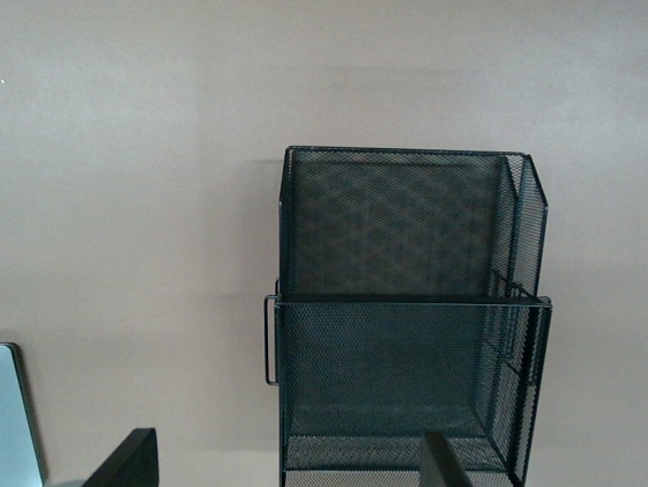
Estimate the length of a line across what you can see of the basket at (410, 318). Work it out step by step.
Physical span ≈ 31.7 cm
Edge pixels: (264, 319), (547, 324)
Apparent span = √((547 - 264)² + (324 - 319)²) = 283 px
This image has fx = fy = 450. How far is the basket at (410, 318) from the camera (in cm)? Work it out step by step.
Depth = focal length × physical span / apparent span = 450 × 31.7 / 283 = 50.4 cm
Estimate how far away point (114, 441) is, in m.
0.594
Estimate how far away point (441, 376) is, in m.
0.572
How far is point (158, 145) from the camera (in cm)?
50.3
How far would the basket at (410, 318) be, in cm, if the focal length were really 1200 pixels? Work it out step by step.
Depth = focal length × physical span / apparent span = 1200 × 31.7 / 283 = 134.4 cm
